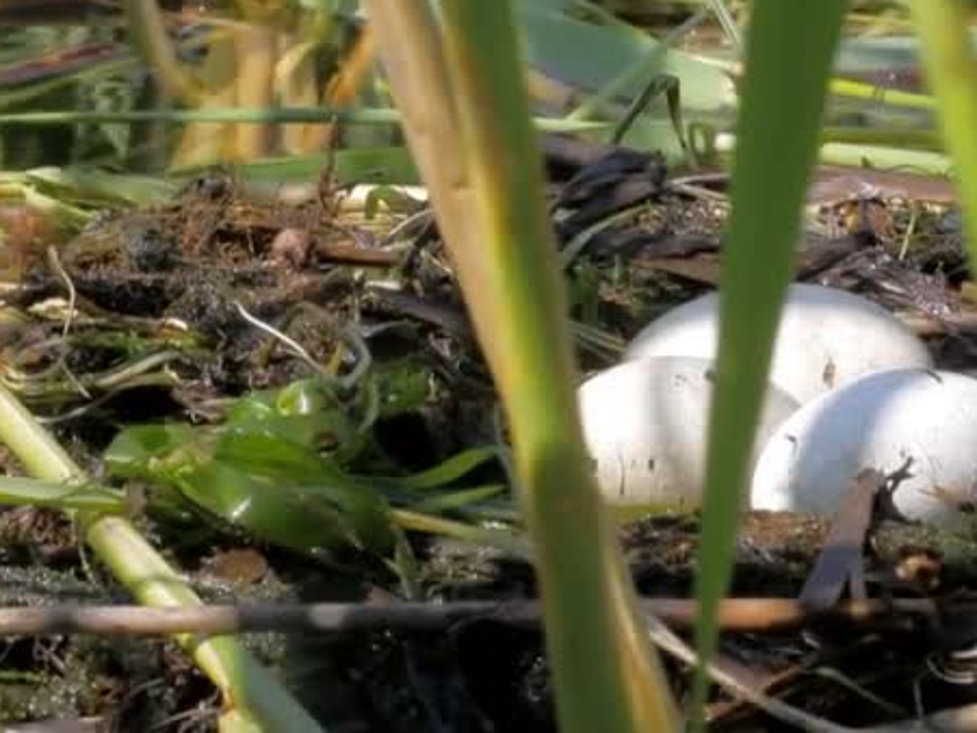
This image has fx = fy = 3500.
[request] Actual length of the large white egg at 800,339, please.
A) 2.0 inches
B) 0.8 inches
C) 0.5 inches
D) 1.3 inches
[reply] A
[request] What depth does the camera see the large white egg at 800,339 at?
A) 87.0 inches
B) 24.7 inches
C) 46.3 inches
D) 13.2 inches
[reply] B
